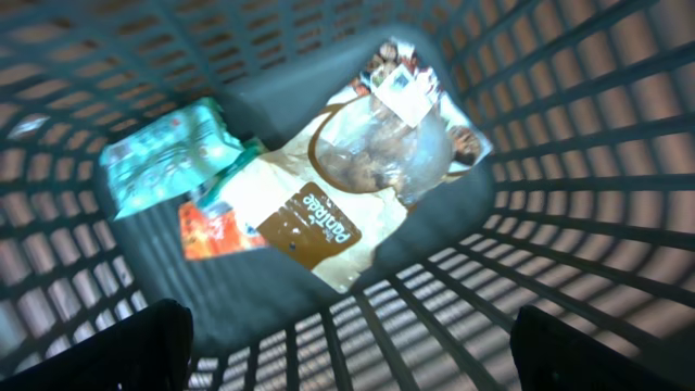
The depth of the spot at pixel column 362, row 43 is 349 millimeters.
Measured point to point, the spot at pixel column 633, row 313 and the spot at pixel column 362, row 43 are 302 millimeters apart.
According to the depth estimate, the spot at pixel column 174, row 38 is 227 millimeters from the camera.
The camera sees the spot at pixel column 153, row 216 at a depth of 335 millimeters.
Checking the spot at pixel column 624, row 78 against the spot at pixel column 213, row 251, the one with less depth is the spot at pixel column 624, row 78.
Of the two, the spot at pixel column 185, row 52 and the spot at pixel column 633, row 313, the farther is the spot at pixel column 185, row 52.
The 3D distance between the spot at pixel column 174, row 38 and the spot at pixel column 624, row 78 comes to 279 millimeters.
